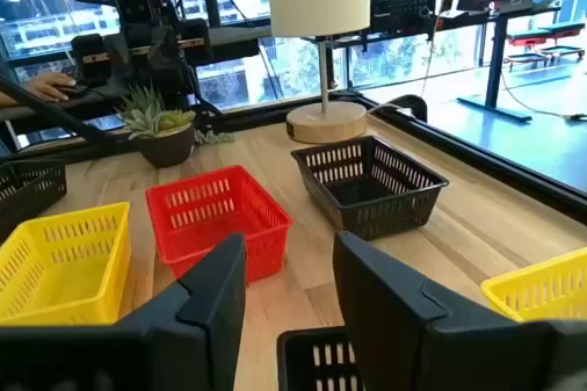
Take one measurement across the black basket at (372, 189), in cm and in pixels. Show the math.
Physical span ≈ 17.5 cm
Edge pixels: (297, 150), (426, 222)
Span in the image = √((426 − 297)² + (222 − 150)²) = 148 px
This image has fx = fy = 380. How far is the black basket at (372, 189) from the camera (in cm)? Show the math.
Depth = focal length × physical span ÷ span in the image = 380 × 17.5 ÷ 148 = 44.9 cm
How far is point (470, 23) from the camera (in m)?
2.72
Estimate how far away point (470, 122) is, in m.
2.98
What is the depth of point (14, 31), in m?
3.01
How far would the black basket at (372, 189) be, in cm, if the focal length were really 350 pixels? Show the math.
Depth = focal length × physical span ÷ span in the image = 350 × 17.5 ÷ 148 = 41.4 cm
